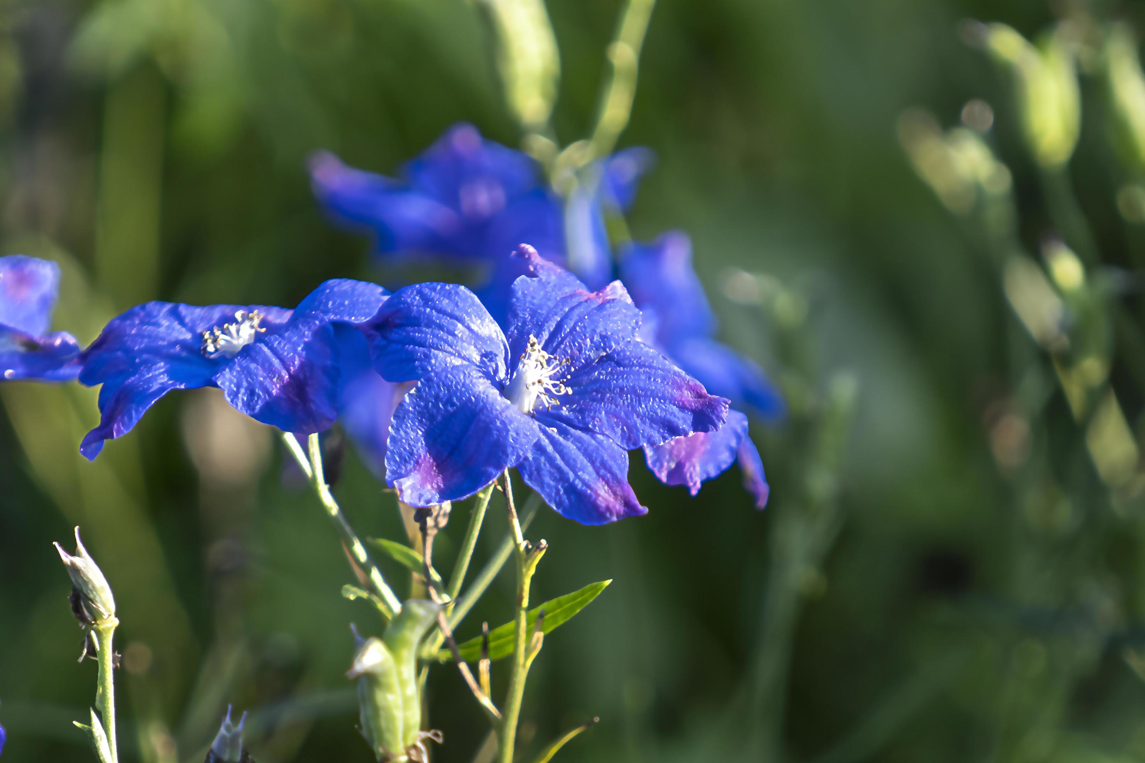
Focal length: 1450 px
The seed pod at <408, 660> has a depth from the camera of 14 cm.
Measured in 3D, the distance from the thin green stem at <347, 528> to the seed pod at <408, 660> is 2 cm.
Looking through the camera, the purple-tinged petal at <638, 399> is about 16 cm away.
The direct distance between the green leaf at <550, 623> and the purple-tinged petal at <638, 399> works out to 3 cm.
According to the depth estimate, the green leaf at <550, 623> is 16 cm from the camera.
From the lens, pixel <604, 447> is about 16 cm away.
